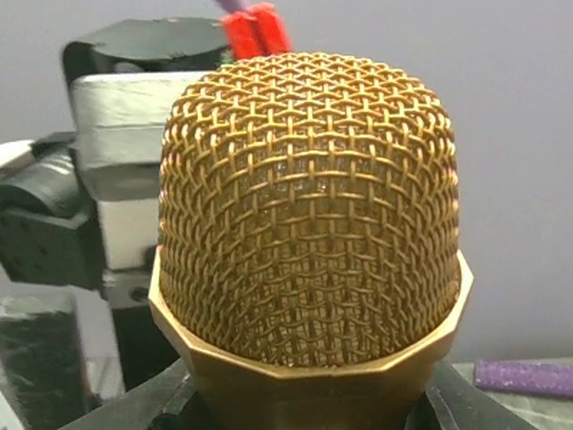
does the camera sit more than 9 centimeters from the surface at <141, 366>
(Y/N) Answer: Y
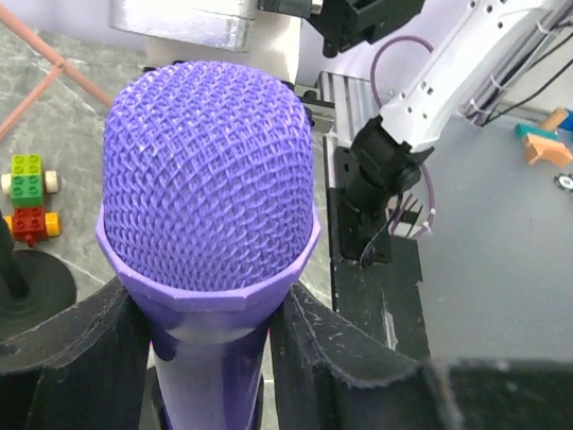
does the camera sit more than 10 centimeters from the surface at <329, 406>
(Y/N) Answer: N
